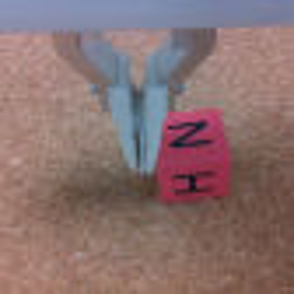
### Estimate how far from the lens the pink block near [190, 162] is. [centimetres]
Around 16.8 centimetres.

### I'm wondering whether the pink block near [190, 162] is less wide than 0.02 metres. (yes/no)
No.

